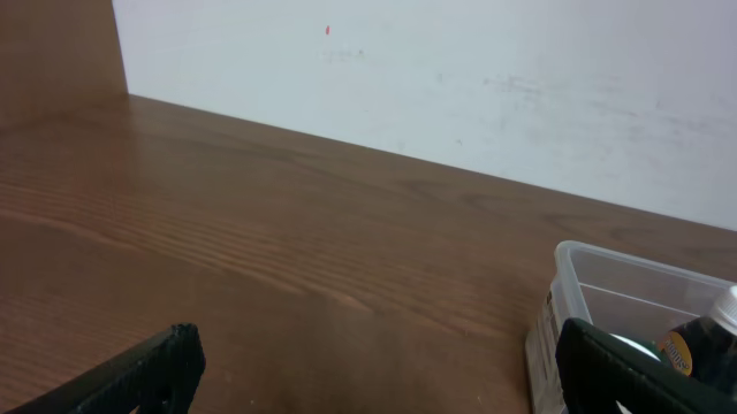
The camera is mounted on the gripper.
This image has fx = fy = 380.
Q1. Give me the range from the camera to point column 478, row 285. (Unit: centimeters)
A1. Seen from the camera, point column 478, row 285 lies at a depth of 37.4 centimeters.

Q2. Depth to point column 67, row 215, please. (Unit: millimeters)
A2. From the lens, point column 67, row 215 is about 366 millimeters away.

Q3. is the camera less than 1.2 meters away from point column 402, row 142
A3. Yes

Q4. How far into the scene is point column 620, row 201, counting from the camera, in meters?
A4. The estimated depth of point column 620, row 201 from the camera is 0.580 meters.

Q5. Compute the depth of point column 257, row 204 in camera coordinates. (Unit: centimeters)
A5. The range from the camera to point column 257, row 204 is 43.6 centimeters.

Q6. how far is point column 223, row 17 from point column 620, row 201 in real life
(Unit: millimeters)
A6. distance from point column 620, row 201 to point column 223, row 17 is roughly 677 millimeters

